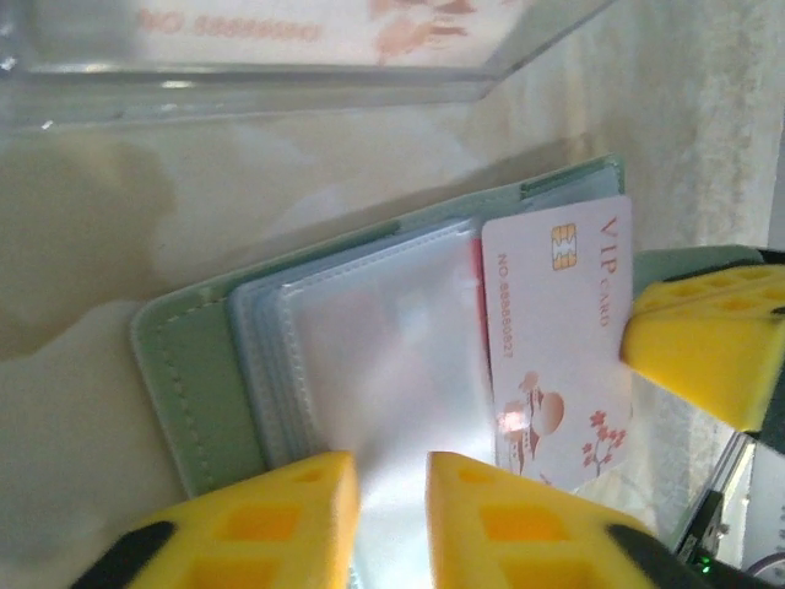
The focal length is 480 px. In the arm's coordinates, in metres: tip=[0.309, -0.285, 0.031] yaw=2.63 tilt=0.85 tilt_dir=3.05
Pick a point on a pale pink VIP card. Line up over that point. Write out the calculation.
Pale pink VIP card: at (557, 264)
Going straight down, the gripper lands at: (374, 468)
Gap right in the picture: about 0.057 m
Gap up in the picture: about 0.039 m
Picture right, in the arm's axes = (cos(yaw), sin(yaw)) = (cos(2.63), sin(2.63)) = (-0.872, 0.490)
Picture up, in the arm's axes = (-sin(yaw), cos(yaw)) = (-0.490, -0.872)
Move = gap right * picture right + gap up * picture up = 0.057 * (-0.872, 0.490) + 0.039 * (-0.490, -0.872) = (-0.069, -0.006) m
New position = tip + move = (0.309, -0.285) + (-0.069, -0.006) = (0.240, -0.291) m
Distance to move = sqrt((-0.069)^2 + (-0.006)^2) = 0.069 m
Lined up before moving (within 0.02 m)? 0.069 >= 0.02, so no
